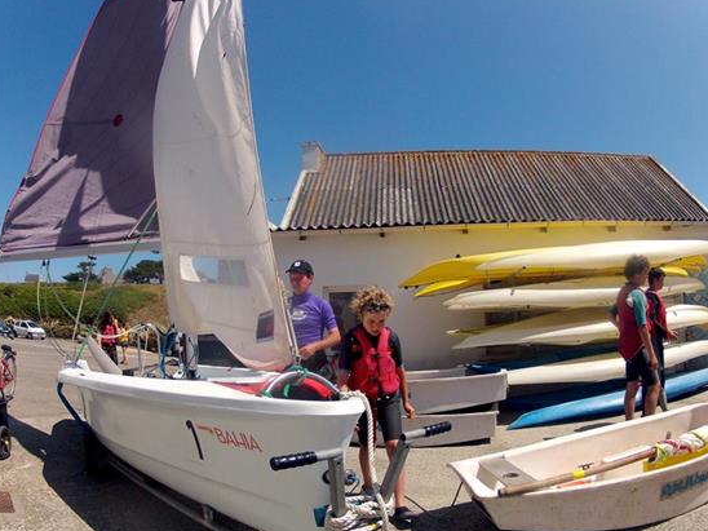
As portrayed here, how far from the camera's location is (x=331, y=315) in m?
4.47

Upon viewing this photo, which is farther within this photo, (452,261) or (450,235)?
(450,235)

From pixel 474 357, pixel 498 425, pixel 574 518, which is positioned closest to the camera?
pixel 574 518

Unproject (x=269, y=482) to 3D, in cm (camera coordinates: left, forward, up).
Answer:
(42, 270, -108)

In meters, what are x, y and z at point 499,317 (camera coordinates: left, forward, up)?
(-2.45, 9.06, -0.87)

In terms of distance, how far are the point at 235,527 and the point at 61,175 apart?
3.30 m

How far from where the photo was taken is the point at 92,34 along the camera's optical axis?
504 centimetres

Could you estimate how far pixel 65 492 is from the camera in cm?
436

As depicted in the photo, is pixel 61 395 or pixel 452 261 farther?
pixel 452 261

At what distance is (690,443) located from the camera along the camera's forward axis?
373 centimetres

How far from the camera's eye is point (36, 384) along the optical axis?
10.3 metres

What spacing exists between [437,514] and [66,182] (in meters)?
4.08

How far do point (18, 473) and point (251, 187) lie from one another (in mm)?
3389

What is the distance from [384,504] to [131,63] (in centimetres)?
425

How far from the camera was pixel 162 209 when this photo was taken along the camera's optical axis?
12.7 feet

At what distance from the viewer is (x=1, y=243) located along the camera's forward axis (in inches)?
197

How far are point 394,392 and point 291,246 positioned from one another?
641 cm

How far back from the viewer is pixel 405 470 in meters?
4.73

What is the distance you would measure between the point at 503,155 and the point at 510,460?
11.7 m

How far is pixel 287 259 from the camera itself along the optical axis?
977 cm

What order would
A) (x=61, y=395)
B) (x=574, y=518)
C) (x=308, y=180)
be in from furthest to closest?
(x=308, y=180) → (x=61, y=395) → (x=574, y=518)

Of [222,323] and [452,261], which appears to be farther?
[452,261]

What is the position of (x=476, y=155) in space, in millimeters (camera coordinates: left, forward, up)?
(-3242, 14358, 2906)
